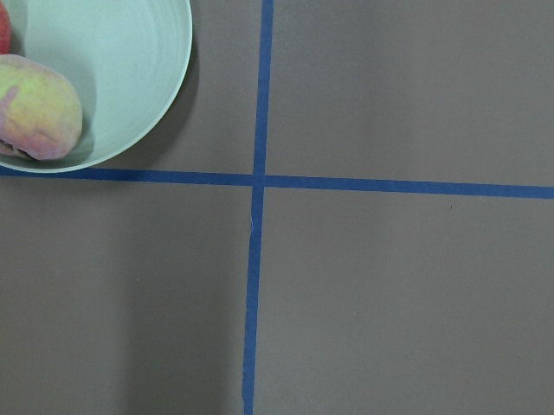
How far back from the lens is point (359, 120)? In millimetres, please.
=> 356 mm
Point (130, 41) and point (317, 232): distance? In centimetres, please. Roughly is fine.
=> 24 cm
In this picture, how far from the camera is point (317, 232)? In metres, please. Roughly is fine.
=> 0.35 m
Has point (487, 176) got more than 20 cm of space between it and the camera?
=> Yes
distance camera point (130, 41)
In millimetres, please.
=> 352 mm
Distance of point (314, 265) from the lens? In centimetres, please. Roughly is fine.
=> 35 cm
